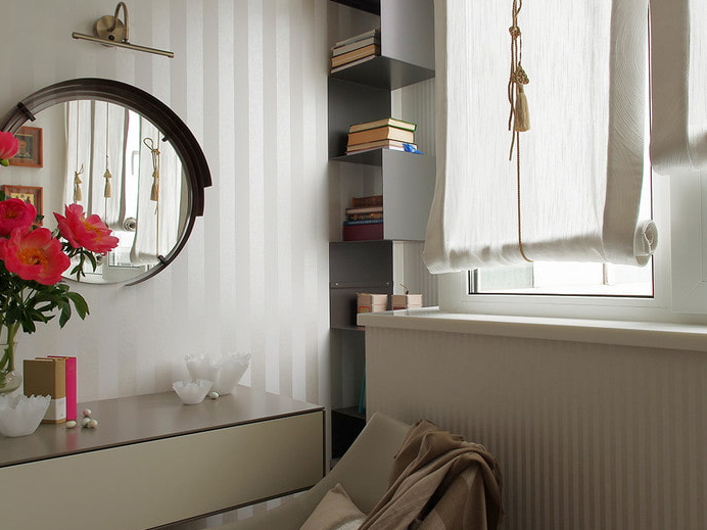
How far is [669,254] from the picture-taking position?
1.42m

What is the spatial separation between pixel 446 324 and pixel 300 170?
1.20m

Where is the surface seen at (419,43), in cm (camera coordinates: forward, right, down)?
(265, 28, -93)

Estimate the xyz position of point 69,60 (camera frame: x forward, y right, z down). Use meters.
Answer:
(2.14, -0.91, -0.66)

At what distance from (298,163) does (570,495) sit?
5.66 ft

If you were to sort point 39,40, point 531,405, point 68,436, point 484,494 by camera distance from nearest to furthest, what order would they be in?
point 484,494
point 531,405
point 68,436
point 39,40

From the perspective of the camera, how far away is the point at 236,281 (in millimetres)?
2495

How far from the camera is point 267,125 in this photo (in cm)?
257

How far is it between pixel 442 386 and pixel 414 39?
156 cm

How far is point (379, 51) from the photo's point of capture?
8.23 feet

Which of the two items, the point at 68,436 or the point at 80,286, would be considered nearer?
the point at 68,436

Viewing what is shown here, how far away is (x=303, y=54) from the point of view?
8.80 feet

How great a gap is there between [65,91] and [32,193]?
1.14 feet

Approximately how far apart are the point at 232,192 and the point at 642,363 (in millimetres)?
1681

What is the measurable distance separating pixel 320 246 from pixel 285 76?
713mm

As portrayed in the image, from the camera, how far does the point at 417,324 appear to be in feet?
5.93

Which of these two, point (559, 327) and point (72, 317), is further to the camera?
point (72, 317)

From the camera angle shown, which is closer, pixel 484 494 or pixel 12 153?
pixel 484 494

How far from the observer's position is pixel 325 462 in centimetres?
206

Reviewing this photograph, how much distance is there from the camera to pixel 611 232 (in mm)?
1399

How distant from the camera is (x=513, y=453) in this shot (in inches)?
60.5

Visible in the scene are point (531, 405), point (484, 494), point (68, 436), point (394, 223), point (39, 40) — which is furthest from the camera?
point (394, 223)

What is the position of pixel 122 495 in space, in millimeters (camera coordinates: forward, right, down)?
(1713, -598, 601)
